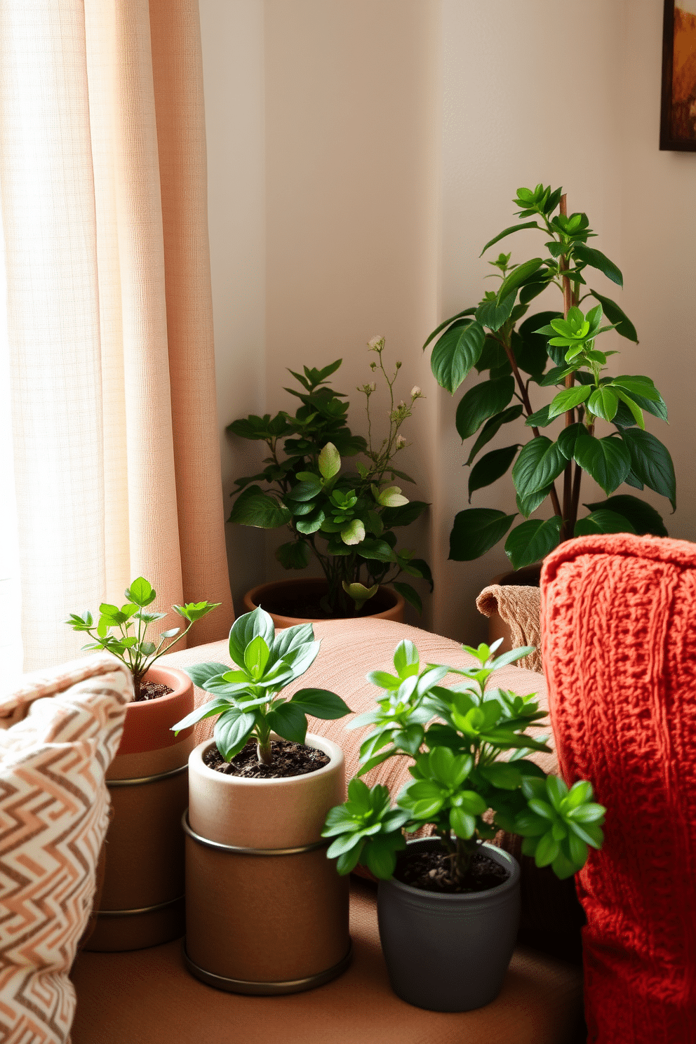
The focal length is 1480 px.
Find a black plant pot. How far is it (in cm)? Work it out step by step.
Position in the image: (450, 939)
Edge pixels: (396, 993), (518, 868)
Apparent size = √((518 − 396)² + (993 − 868)²) = 175 px
Actual size ≈ 12.7 cm
Distance from the camera = focal length × actual size ÷ apparent size = 1480 × 12.7 ÷ 175 = 107.4 cm
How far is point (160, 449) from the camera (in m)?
1.823
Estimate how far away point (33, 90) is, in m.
1.637
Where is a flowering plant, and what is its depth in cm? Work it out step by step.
Position in the image: (334, 492)
Edge pixels: (305, 367), (363, 605)
Apparent size = √((363 − 305)² + (605 − 367)²) = 245 px
Actual size ≈ 34.9 cm
Distance from the camera = focal length × actual size ÷ apparent size = 1480 × 34.9 ÷ 245 = 210.8 cm
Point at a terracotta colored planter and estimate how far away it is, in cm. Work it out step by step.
Position in the image: (147, 824)
Edge pixels: (132, 949), (166, 667)
Apparent size = √((166 − 132)² + (949 − 667)²) = 284 px
Actual size ≈ 22.9 cm
Distance from the camera = focal length × actual size ÷ apparent size = 1480 × 22.9 ÷ 284 = 119.3 cm
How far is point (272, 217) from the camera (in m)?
2.253
